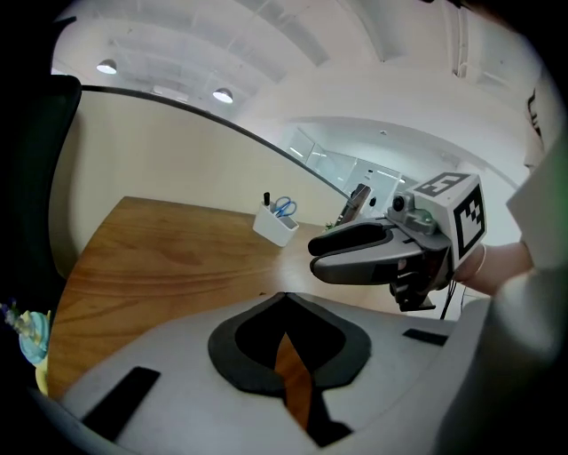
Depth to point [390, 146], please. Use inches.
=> 95.6 in
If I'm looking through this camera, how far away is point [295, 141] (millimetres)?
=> 3264 mm
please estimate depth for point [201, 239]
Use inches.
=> 10.0 in
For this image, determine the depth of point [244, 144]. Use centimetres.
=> 38.2 cm
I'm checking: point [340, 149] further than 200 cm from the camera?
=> Yes
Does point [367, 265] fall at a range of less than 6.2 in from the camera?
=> Yes
